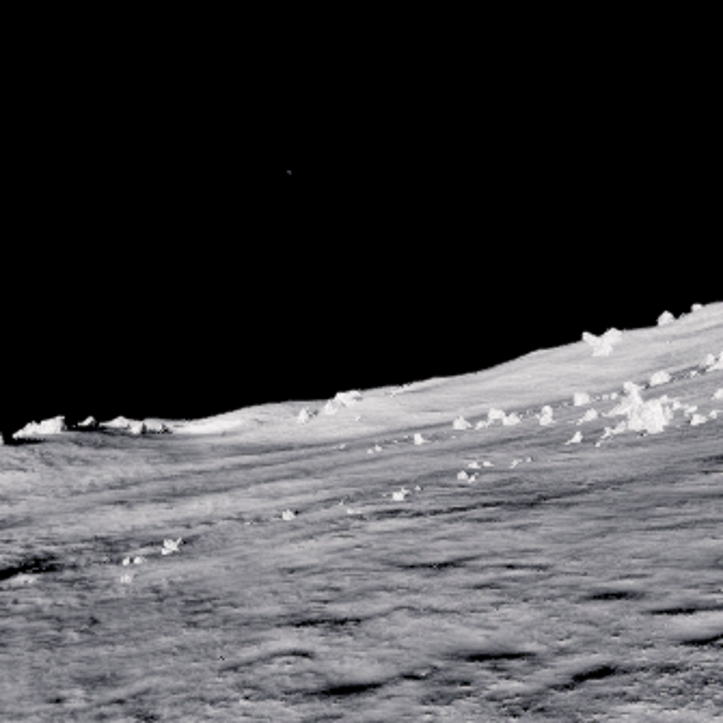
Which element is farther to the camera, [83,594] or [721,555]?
[83,594]

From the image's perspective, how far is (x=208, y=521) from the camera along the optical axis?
2777 centimetres

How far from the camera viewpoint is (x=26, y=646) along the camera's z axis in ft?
41.8

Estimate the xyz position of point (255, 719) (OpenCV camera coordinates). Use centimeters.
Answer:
(-115, 394, 713)

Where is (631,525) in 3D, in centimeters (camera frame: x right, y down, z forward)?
(524, 329, 1323)

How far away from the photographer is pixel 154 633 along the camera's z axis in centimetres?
1183

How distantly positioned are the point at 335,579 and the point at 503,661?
6224 mm

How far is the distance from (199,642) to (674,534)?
27.3 ft

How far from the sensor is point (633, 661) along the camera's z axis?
687cm

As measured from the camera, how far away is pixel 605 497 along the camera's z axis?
55.3 ft

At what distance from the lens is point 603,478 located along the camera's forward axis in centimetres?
2010

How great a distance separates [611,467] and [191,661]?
16284 millimetres

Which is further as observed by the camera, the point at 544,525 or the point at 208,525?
the point at 208,525

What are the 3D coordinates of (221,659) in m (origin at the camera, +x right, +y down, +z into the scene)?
(-2.01, 4.32, 9.47)

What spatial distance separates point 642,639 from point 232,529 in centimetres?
1861

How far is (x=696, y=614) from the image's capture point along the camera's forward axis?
311 inches

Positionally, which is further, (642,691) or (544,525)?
(544,525)

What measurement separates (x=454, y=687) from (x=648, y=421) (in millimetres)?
29258

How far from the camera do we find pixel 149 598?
15307mm

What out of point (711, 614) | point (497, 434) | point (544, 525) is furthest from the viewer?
point (497, 434)

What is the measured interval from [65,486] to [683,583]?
61260 mm

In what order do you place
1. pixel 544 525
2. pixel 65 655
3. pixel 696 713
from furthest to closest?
1. pixel 544 525
2. pixel 65 655
3. pixel 696 713

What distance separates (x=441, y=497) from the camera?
2216 cm
